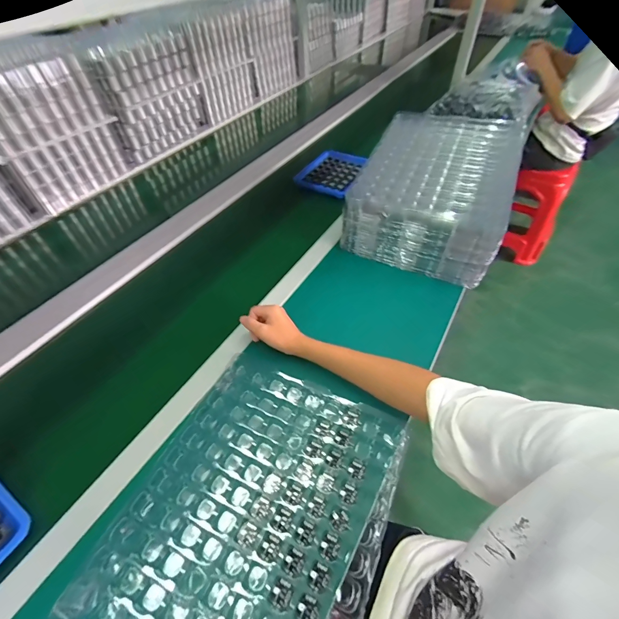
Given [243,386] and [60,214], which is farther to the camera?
[60,214]

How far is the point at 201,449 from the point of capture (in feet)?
1.512

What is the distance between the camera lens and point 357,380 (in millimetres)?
485

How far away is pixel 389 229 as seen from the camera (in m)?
0.647

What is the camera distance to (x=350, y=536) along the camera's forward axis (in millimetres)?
395

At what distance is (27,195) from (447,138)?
102.7cm

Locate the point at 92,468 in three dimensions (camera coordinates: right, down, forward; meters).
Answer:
(-0.445, 0.327, 0.662)

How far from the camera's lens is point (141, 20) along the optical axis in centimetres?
87.2

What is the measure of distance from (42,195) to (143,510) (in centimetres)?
84.9

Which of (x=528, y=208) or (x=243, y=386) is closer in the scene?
(x=243, y=386)

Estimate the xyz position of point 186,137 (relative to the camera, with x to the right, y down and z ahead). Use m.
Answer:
(-0.440, -0.617, 1.159)

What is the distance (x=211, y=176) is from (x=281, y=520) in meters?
1.243

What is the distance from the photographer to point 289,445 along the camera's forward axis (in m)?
0.468

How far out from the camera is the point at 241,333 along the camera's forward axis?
57.4cm

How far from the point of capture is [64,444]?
25.12 inches

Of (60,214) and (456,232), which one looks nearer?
(456,232)

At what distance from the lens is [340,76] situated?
1.686 meters

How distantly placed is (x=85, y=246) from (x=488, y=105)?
1.329m

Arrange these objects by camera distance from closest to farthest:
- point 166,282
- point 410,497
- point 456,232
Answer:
point 456,232 → point 166,282 → point 410,497

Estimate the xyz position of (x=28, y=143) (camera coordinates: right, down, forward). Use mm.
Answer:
(-677, -401, 780)

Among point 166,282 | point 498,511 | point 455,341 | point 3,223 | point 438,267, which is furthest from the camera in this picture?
point 455,341

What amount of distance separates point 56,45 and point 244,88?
678 mm

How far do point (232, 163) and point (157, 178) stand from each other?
365mm
